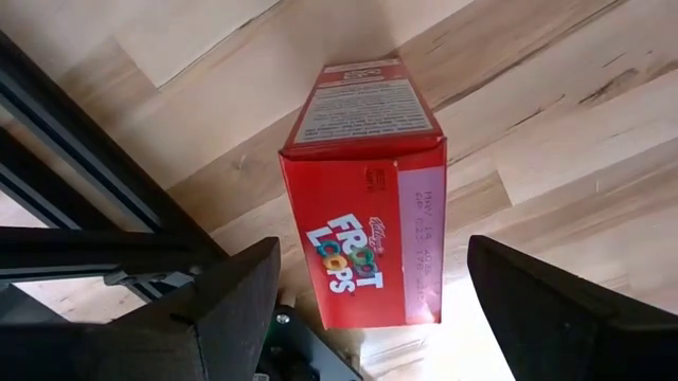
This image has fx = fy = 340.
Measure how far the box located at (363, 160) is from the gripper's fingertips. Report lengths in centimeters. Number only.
3

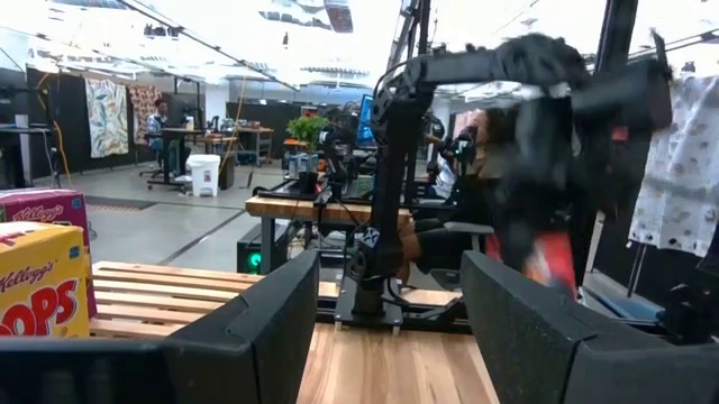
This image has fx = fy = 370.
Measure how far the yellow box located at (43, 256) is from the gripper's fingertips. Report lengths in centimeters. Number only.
21

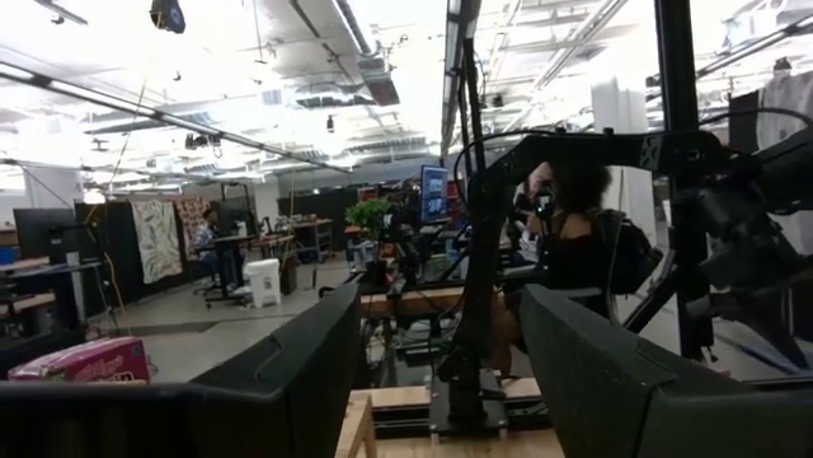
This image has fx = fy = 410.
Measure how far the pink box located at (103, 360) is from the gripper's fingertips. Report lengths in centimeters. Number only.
34

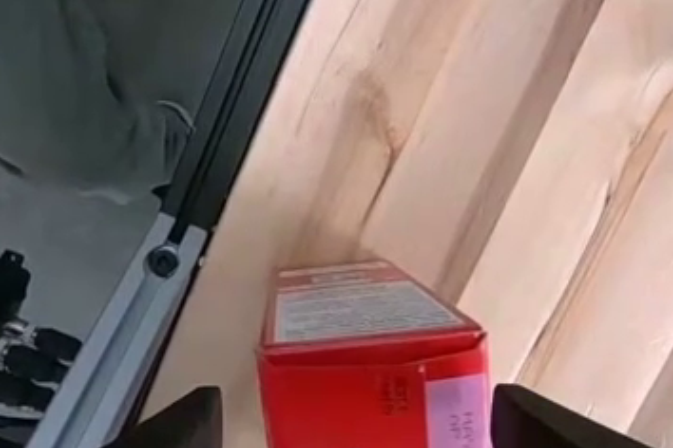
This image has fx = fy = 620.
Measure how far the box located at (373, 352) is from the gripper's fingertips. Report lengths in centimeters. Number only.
1

